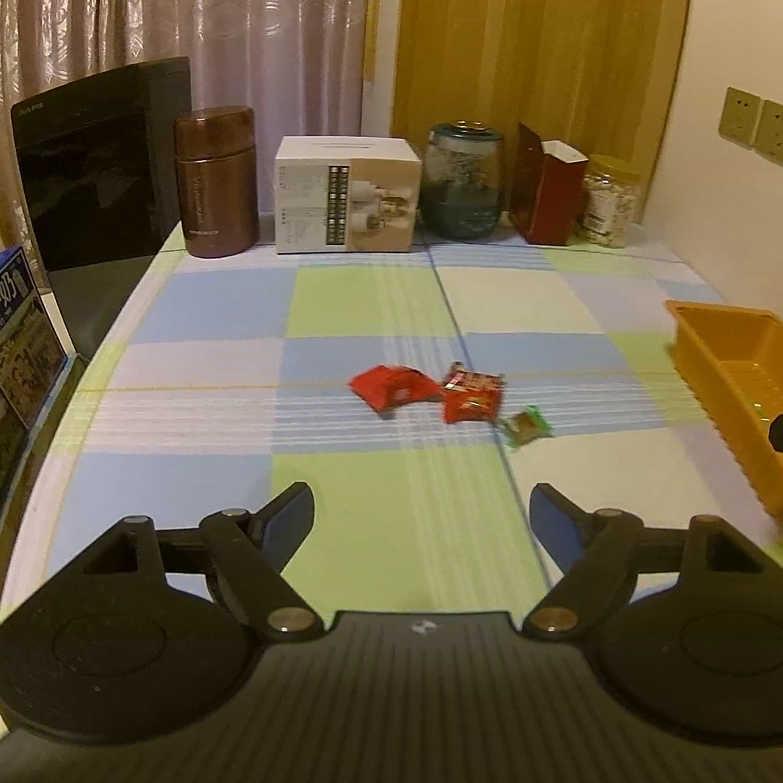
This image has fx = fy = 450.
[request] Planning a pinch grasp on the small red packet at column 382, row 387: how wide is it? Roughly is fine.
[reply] about 0.03 m
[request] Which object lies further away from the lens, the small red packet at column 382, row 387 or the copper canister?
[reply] the copper canister
